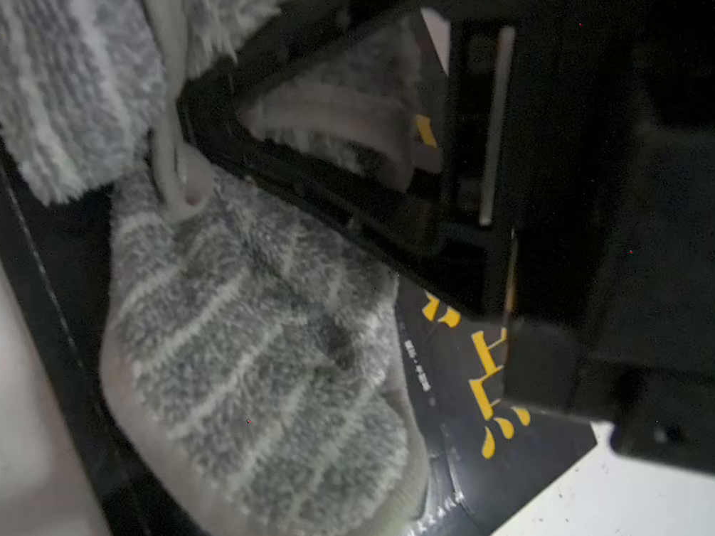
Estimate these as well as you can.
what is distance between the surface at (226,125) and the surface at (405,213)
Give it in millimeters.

Approx. 43 mm.

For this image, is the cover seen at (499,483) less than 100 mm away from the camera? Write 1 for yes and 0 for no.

0

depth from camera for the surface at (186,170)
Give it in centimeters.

Approx. 10.9 cm.

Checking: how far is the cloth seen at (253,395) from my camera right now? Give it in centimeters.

Approx. 10.8 cm.

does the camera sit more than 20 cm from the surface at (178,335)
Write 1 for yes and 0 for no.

0

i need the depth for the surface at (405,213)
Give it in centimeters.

Approx. 10.2 cm.

